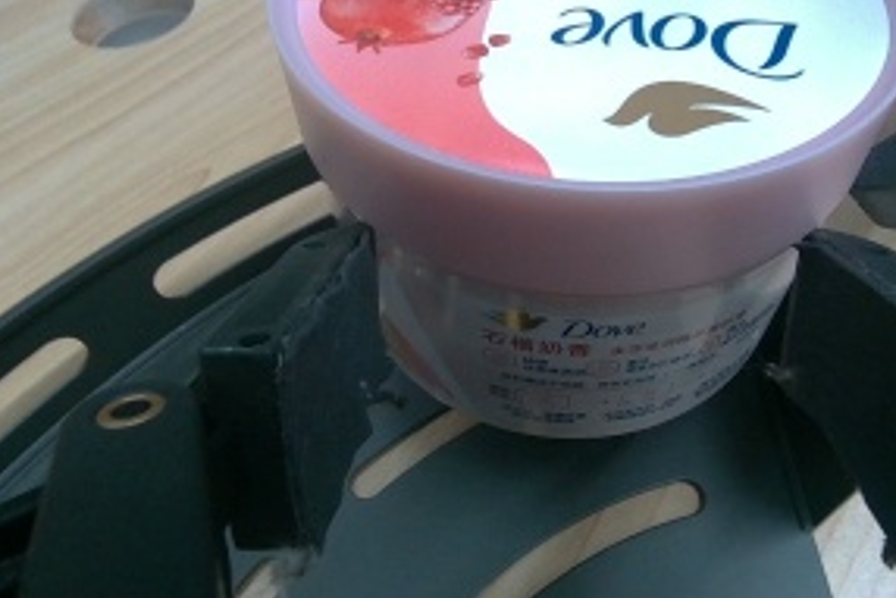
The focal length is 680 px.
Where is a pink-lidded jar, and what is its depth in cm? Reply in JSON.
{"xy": [599, 54], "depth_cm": 8.0}
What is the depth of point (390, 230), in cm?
8.5
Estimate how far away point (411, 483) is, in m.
0.16
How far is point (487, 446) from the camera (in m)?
0.17
